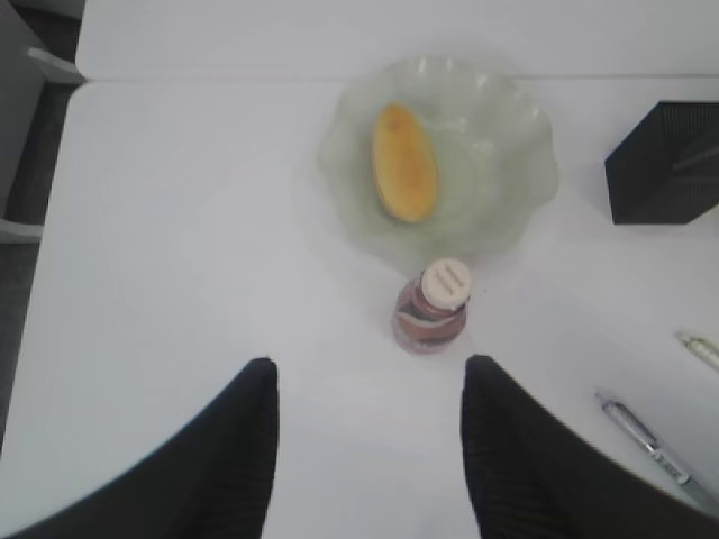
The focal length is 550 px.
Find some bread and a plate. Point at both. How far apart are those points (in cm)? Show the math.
Bread: pixel (402, 160), depth ≈ 49.3 cm
Plate: pixel (485, 128), depth ≈ 55.8 cm
Gap in the image plane ≈ 9.8 cm
Depth gap = 55.8 - 49.3 = 6.5 cm
Straight-line distance = √(gap in the image plane² + depth gap²) = √(9.8² + 6.5²) = 11.8 cm
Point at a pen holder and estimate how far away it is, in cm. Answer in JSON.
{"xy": [663, 171], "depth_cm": 45.1}
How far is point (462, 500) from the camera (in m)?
0.462
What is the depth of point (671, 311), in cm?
51.1
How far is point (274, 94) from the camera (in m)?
0.591
